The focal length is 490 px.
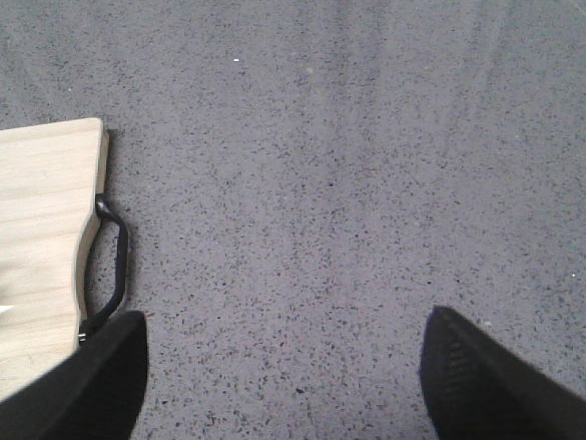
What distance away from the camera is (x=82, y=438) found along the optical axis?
82mm

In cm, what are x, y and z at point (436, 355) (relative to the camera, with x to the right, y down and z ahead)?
(3.2, 3.0, 10.9)

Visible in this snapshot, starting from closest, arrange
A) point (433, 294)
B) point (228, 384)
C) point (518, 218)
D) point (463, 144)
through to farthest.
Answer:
point (228, 384) → point (433, 294) → point (518, 218) → point (463, 144)

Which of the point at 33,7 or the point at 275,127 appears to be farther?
the point at 33,7

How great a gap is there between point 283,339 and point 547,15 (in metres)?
0.42

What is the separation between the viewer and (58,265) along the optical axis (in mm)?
302

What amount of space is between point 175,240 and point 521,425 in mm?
281

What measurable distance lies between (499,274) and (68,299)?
0.847 ft

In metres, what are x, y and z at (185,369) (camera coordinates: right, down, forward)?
(-0.060, 0.083, 0.276)

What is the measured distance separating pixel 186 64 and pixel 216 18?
3.23 inches

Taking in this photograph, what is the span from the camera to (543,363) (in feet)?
0.89

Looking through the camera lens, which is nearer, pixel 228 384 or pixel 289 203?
pixel 228 384

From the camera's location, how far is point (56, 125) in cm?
38.4

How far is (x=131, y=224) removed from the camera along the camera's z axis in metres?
0.34

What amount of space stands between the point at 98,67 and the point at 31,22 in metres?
0.13

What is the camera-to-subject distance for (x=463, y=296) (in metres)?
0.30

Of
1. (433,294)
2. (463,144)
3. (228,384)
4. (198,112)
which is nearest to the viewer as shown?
(228,384)

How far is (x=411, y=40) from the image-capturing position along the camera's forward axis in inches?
18.40

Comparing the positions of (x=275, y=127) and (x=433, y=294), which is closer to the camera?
(x=433, y=294)

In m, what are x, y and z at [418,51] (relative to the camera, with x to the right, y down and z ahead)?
(0.117, -0.157, 0.456)

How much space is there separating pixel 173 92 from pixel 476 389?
1.299ft

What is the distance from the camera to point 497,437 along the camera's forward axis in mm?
84

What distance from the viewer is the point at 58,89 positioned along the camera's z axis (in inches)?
17.41
